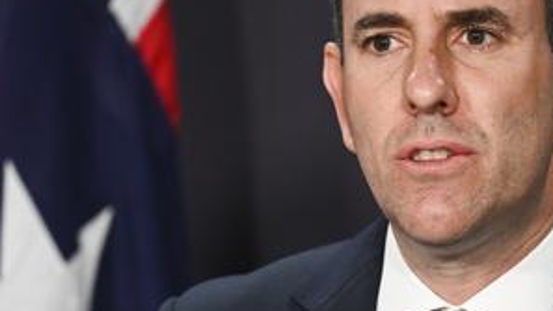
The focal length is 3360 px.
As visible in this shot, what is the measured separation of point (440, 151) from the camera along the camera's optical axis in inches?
125

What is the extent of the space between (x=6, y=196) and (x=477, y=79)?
188 cm

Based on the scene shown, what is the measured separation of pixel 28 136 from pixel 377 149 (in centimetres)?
185

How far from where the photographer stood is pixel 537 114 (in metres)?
3.29

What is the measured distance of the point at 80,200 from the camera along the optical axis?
16.9ft

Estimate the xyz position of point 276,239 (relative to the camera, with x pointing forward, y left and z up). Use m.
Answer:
(5.98, 0.00, -0.15)

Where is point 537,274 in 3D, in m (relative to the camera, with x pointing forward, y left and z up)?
(3.34, -0.26, -0.12)

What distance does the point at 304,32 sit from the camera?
235 inches

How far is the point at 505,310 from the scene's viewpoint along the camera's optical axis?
130 inches

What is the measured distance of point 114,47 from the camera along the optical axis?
17.0ft

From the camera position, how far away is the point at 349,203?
5878 mm

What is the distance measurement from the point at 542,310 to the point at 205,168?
9.10 feet

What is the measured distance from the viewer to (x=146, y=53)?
5236 mm

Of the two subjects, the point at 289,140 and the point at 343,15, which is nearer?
the point at 343,15

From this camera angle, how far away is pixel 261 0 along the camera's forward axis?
600cm

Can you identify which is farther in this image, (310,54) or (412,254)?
(310,54)

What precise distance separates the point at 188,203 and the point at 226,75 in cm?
24

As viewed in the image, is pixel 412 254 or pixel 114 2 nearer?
pixel 412 254

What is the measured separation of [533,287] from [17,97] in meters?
1.83

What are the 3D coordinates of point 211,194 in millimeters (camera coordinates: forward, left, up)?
(6061, 117, -70)

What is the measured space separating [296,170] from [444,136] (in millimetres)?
2803
